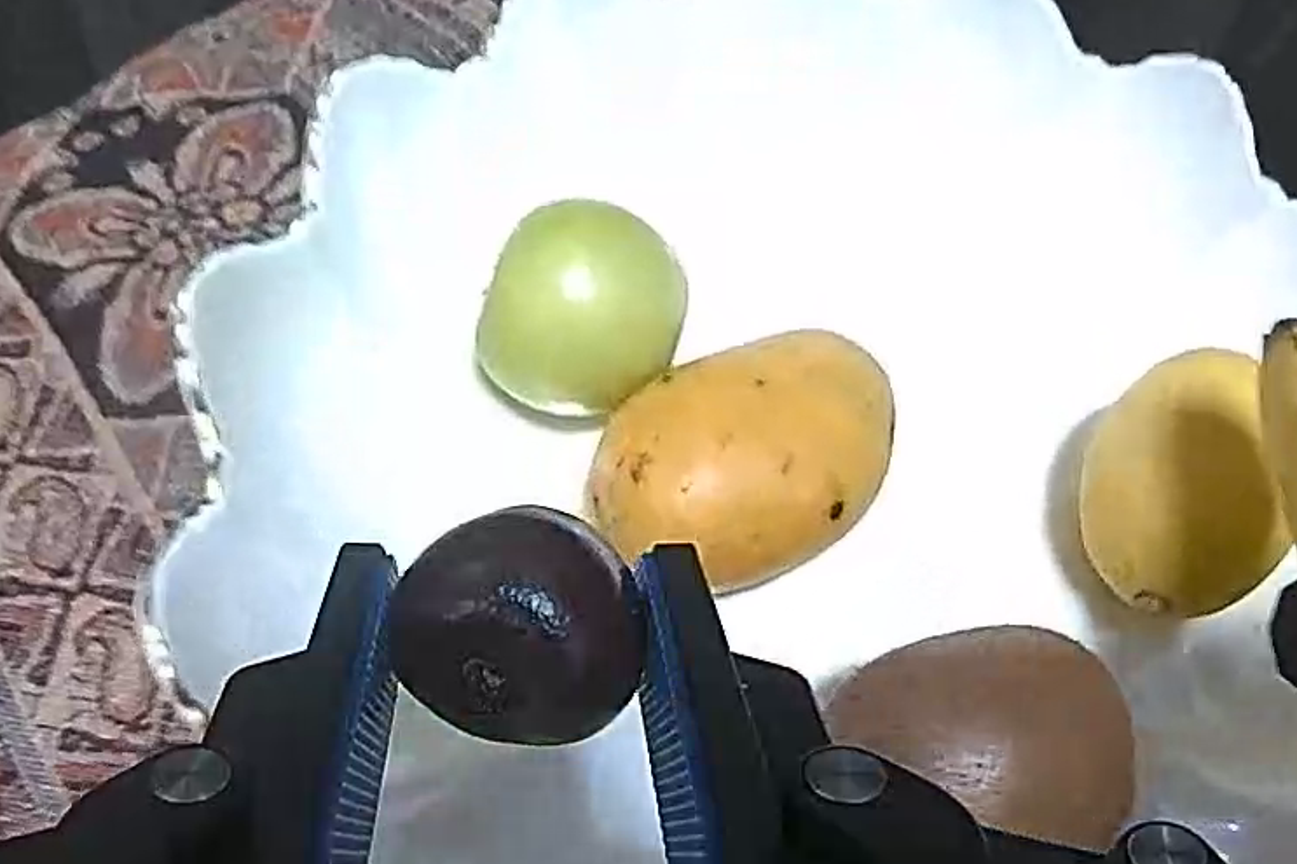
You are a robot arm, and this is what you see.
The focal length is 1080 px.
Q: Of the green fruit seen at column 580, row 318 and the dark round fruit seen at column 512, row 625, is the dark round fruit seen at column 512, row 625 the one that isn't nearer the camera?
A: no
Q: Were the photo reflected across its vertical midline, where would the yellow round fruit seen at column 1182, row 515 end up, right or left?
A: left
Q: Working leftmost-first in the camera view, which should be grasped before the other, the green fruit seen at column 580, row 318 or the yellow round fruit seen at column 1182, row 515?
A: the green fruit
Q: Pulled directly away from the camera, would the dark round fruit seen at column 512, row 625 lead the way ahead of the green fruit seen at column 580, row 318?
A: no
